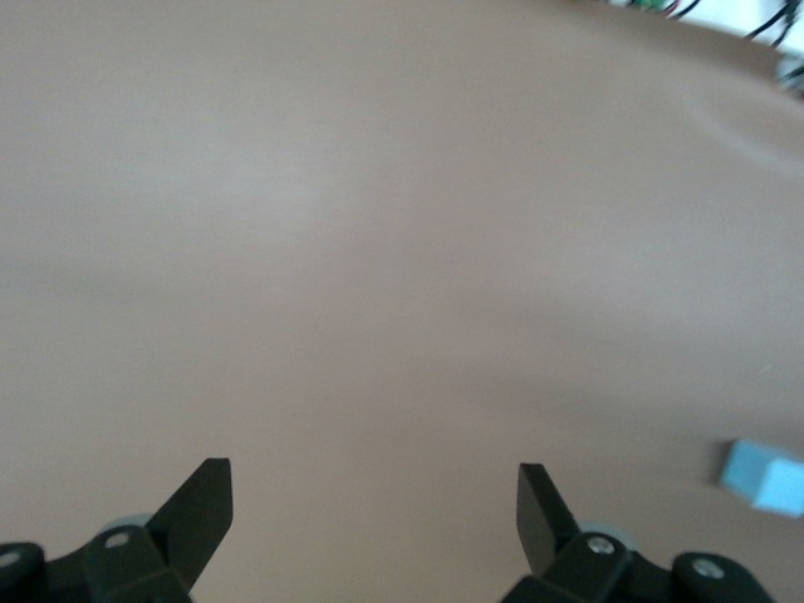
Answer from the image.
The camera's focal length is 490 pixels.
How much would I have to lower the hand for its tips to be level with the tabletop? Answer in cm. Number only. 44.7
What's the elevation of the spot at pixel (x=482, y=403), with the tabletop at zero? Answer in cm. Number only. 0.0
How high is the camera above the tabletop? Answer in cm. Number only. 60.3
